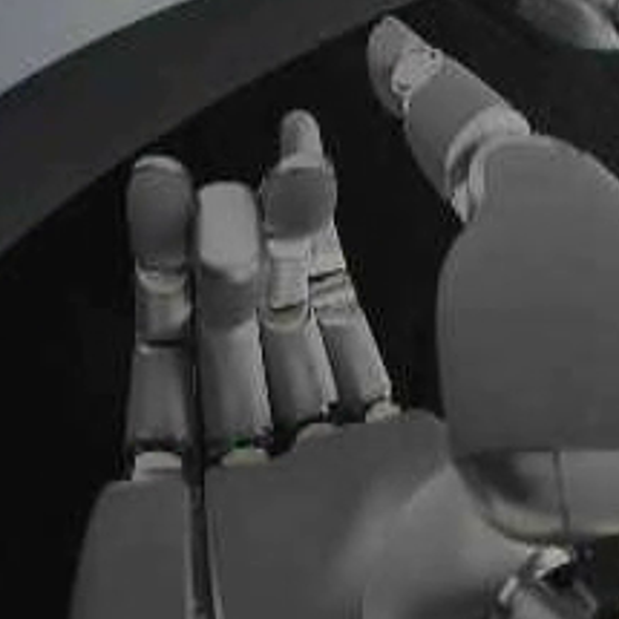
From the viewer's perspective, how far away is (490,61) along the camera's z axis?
3.144ft

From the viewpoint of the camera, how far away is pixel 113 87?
0.24 m

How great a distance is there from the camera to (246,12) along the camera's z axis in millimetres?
279

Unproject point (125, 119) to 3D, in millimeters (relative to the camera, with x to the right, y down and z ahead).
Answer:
(-157, -115, 292)

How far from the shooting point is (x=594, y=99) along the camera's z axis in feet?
3.85

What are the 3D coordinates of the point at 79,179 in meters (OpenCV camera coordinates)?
(-0.208, -0.079, 0.314)

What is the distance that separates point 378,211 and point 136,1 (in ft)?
2.12

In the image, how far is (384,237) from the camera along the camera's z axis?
771mm

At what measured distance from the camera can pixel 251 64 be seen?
37.1 centimetres

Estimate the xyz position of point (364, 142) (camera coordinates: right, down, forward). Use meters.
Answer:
(0.112, -0.282, 0.786)

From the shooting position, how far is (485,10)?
0.99 metres

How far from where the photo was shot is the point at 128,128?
30.6 centimetres

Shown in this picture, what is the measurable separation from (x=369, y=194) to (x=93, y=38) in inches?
25.67

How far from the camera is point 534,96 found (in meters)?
1.01
